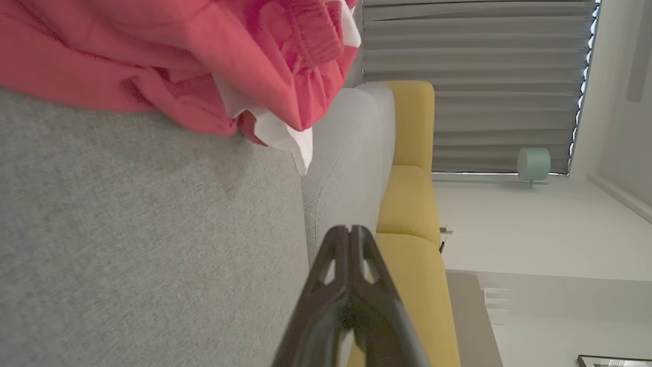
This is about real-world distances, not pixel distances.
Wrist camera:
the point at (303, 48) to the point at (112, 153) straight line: 8 centimetres
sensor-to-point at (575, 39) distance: 316 centimetres
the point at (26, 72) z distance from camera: 10 centimetres
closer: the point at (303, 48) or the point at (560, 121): the point at (303, 48)
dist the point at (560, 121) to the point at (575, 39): 73 centimetres
